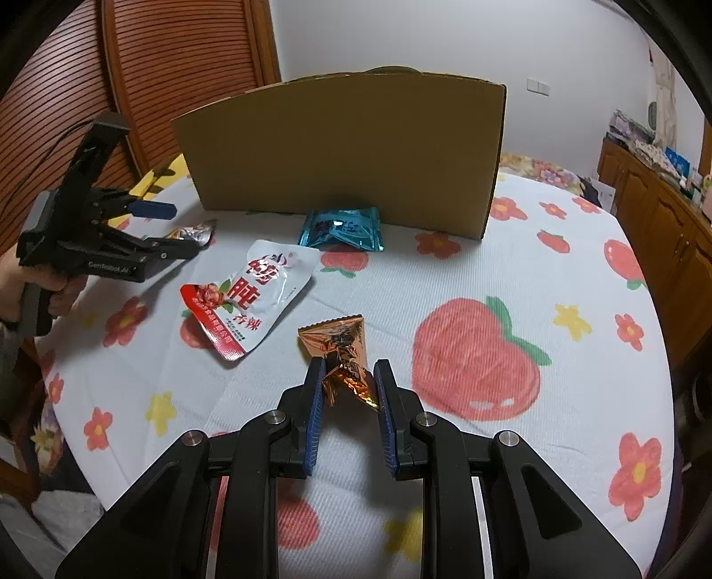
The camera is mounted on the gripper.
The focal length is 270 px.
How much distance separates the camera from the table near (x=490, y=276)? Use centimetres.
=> 17
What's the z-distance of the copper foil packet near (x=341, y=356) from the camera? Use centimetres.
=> 11
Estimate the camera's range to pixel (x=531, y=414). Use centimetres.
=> 10
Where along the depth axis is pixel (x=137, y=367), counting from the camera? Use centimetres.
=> 14
